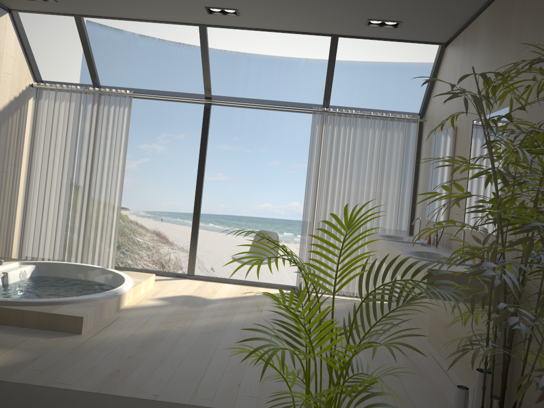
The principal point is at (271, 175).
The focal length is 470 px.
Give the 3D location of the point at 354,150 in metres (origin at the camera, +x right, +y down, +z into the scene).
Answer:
(0.92, -0.28, 5.26)

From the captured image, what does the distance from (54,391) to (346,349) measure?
1.76m

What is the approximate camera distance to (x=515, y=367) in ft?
8.82

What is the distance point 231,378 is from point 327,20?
10.5ft

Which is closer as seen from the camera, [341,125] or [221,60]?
[341,125]

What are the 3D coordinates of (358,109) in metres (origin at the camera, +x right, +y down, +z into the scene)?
(1.00, -0.76, 5.41)

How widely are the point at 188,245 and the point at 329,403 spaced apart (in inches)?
560

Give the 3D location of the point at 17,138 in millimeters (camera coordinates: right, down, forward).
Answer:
(-2889, -419, 5345)

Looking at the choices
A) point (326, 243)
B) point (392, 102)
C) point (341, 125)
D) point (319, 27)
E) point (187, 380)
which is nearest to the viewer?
point (326, 243)

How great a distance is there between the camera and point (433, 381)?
306 cm

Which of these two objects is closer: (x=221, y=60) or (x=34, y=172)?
(x=34, y=172)

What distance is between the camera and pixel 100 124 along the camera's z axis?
18.0 feet

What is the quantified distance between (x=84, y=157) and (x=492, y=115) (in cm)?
431

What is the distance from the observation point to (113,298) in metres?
3.83

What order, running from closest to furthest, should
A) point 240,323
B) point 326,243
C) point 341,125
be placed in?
1. point 326,243
2. point 240,323
3. point 341,125

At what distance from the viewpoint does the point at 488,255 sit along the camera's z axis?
3.03 metres

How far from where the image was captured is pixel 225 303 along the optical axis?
4.51 meters

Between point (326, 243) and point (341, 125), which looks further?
point (341, 125)

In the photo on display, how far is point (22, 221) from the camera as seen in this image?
5.50 metres

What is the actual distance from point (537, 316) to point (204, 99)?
4581 mm

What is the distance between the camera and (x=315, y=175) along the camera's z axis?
532 cm

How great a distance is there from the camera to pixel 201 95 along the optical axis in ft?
18.1

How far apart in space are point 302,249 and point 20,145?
3.44m
